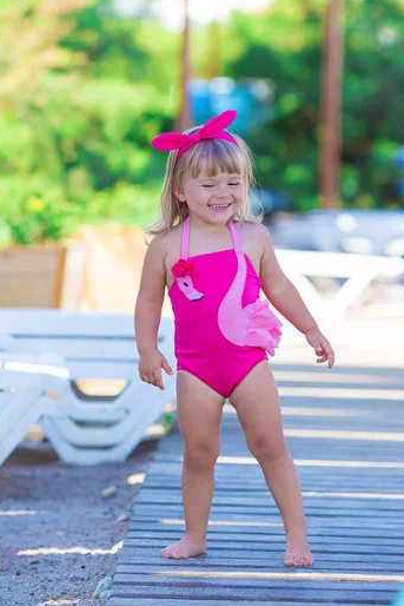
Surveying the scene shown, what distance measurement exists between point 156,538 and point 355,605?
1177mm

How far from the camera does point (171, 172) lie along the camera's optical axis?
5589 millimetres

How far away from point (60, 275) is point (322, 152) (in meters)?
19.1

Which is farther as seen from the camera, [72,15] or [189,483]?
[72,15]

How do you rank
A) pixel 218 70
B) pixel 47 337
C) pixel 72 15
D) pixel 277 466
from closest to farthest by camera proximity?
pixel 277 466
pixel 47 337
pixel 72 15
pixel 218 70

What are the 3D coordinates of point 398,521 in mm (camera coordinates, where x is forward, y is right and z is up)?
(6270, 583, -647)

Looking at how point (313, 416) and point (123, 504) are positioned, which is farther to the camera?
point (313, 416)

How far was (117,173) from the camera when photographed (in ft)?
70.7

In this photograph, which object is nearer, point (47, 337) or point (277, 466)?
point (277, 466)

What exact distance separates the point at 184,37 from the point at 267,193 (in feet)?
30.6

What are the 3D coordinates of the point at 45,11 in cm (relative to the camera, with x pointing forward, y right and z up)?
(1753, -130, 242)

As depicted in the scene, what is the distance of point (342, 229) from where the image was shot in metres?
21.1

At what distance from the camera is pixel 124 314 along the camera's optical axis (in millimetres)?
8973

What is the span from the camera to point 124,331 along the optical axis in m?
8.78

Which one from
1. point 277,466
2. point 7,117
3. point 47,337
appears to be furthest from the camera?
point 7,117

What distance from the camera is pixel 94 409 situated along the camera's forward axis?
8549 millimetres

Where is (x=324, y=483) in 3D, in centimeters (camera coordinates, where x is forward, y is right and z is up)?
(724, 42, -62)

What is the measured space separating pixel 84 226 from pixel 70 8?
13.3 ft

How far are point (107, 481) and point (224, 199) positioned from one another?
297 cm

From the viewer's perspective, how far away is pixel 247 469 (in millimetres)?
7627

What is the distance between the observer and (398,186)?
31.1 m

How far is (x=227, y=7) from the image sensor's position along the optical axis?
3384cm

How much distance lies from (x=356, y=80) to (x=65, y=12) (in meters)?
13.6
